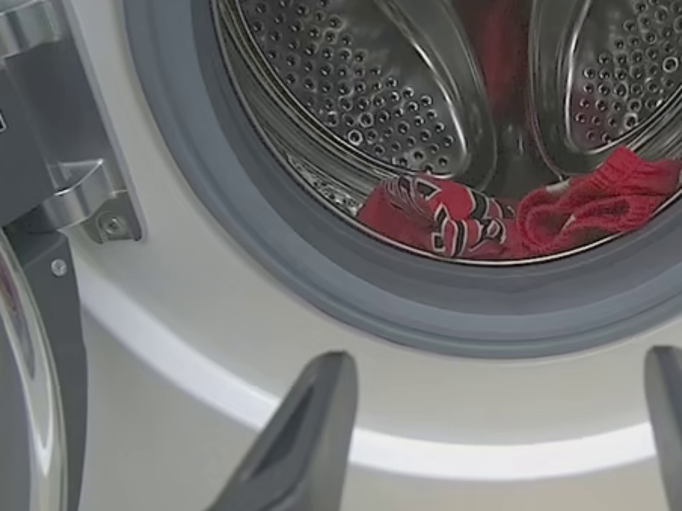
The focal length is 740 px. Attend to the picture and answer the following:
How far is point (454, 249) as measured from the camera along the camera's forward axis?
383 millimetres

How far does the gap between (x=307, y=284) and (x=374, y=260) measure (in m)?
0.036

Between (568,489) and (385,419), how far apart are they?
0.114 m

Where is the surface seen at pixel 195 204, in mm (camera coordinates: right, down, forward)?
(-67, -24, 371)

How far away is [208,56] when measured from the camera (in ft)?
1.094

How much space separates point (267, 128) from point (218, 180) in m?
0.035

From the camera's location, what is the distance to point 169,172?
0.362 meters

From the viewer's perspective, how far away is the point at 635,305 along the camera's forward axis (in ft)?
1.197

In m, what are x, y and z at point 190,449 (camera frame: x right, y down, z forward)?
(-0.080, 0.106, 0.419)

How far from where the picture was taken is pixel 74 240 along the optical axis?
0.375m

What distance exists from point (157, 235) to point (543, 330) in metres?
0.200

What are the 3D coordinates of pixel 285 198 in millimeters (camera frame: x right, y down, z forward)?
(-25, -27, 369)

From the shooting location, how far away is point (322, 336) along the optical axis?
0.399 m

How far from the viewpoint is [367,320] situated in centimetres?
39.1

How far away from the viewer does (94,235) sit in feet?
1.224

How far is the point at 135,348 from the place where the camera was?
39.6cm

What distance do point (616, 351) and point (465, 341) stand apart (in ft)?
0.269
